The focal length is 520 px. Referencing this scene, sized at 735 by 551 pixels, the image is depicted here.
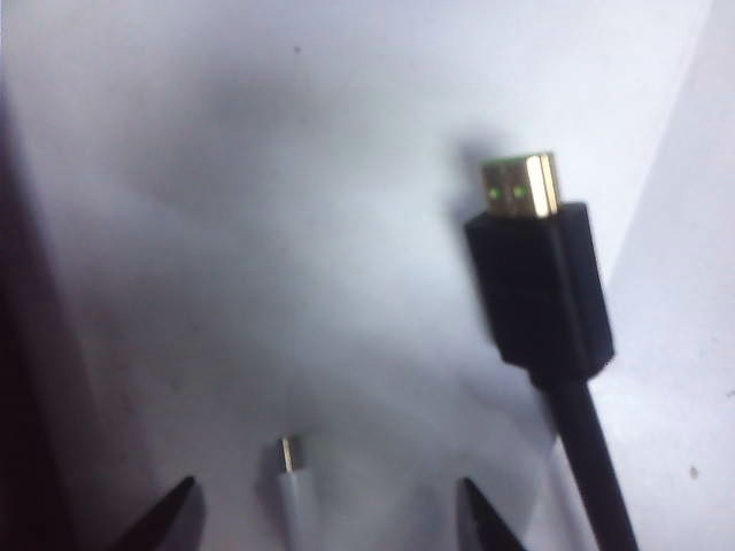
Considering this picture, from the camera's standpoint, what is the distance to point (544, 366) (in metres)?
0.094

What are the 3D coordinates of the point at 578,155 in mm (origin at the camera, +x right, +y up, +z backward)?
(40, 24, -104)

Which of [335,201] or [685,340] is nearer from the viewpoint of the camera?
[335,201]

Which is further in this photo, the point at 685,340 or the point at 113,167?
the point at 685,340

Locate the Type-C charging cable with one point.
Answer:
(295, 483)

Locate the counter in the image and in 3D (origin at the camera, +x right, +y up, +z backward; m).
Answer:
(288, 172), at (-0.019, 0.022, -0.110)

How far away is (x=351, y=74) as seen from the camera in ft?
0.352

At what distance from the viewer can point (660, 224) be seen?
0.140m

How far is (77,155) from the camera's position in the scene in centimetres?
11.5

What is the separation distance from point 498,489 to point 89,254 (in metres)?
0.103

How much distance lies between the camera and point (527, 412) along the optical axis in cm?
10.9

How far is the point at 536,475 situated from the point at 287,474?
0.053 m

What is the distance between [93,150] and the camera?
0.115m

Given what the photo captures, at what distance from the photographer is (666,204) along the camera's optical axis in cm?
13.9

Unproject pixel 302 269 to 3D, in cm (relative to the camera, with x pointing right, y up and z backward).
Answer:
(-1.6, 0.2, -11.1)

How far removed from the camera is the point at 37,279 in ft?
0.387

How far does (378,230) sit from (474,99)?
0.107 ft

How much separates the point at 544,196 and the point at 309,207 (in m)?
0.049
